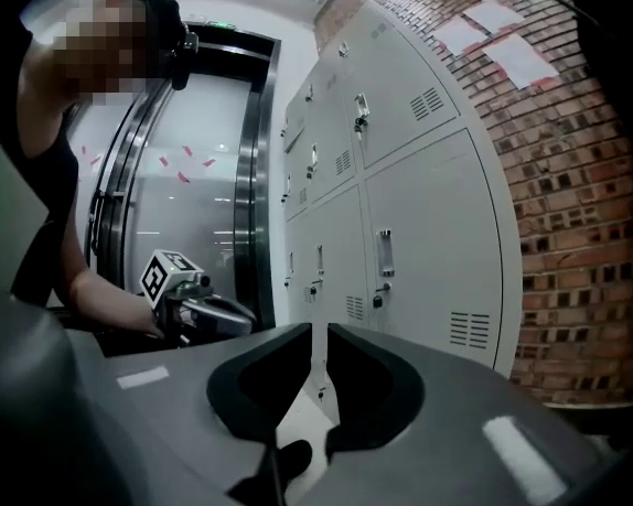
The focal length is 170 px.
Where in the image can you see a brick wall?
(587, 191)

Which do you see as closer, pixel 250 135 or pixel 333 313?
pixel 333 313

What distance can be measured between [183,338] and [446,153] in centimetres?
54.5

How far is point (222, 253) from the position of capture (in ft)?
3.152

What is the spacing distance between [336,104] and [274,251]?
2.493ft

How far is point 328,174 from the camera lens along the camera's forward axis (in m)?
0.576

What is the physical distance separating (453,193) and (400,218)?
0.122 meters

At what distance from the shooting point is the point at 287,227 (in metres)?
0.906

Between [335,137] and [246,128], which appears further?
[246,128]

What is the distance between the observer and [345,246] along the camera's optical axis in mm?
499

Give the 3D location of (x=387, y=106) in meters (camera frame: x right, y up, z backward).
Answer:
(0.187, 0.393, -0.334)

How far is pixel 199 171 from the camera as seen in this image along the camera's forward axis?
0.923m

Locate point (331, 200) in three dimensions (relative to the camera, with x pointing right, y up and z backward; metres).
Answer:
(0.051, 0.184, -0.559)

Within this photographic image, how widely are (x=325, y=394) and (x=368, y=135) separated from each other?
3.136 feet

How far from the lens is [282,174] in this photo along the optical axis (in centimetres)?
96.0

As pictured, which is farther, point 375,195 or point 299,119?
point 299,119

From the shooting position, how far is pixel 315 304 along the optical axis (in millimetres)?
649

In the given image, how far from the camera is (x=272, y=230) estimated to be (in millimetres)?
913
